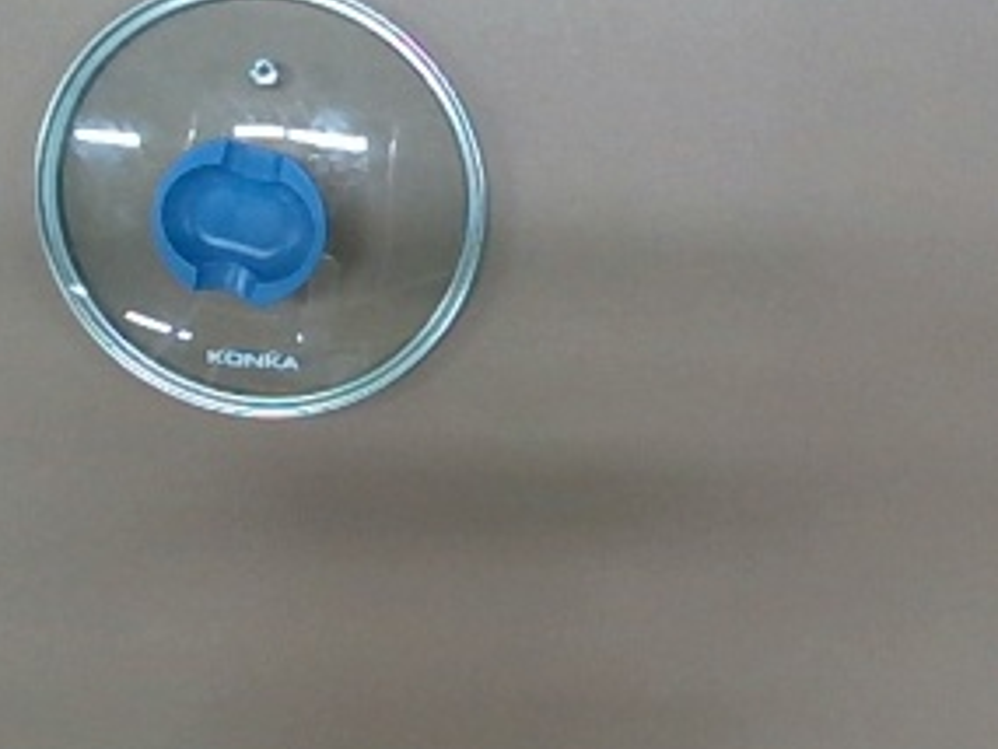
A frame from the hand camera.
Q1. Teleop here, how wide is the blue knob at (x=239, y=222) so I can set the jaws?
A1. around 5.9 cm

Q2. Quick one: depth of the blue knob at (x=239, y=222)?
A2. around 47.4 cm

